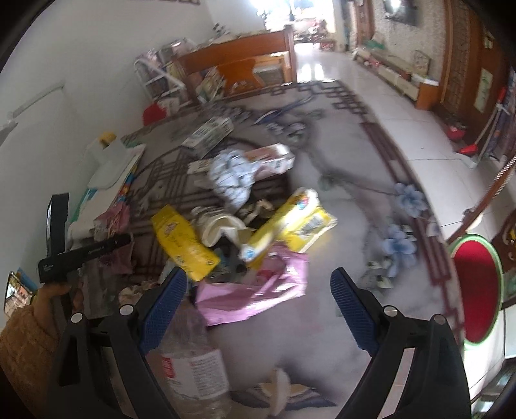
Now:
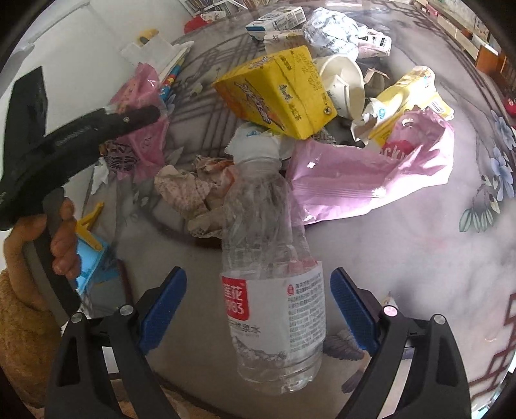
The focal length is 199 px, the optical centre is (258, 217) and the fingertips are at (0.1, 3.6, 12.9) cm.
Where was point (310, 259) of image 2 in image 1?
[207, 347]
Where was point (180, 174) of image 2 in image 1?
[133, 293]
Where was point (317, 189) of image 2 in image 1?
[209, 309]
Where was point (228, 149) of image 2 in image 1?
[160, 276]
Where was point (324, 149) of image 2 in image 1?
[210, 286]
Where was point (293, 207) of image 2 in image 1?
[197, 318]
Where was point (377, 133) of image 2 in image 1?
[255, 263]
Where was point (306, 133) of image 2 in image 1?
[199, 277]
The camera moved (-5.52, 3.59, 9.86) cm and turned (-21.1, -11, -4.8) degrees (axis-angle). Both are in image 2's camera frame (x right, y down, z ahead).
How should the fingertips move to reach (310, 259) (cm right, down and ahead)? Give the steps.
In image 1: (207, 347)
Lens distortion: too large to triangulate
Depth ≈ 11.0 cm
Right of the camera = (x - centre x) · depth / focal length = (310 - 258) · 11.0 / 199 = 2.9 cm
Down from the camera = (y - centre y) · depth / focal length = (259 - 217) · 11.0 / 199 = 2.3 cm
Offset = (right, down, depth) - fingertips = (2.9, 2.3, 11.0) - (0.1, 3.6, 12.9) = (2.8, -1.3, -1.9) cm
Between the fingers? maybe
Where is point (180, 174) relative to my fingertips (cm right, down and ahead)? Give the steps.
In image 1: (133, 293)
Lens distortion: too large to triangulate
Depth ≈ 14.5 cm
Right of the camera ≈ -6.1 cm
Down from the camera ≈ -3.4 cm
Offset = (right, down, depth) - fingertips = (-6.1, -3.4, 14.5) - (0.1, 3.6, 12.9) = (-6.2, -7.0, 1.6) cm
Between the fingers? no
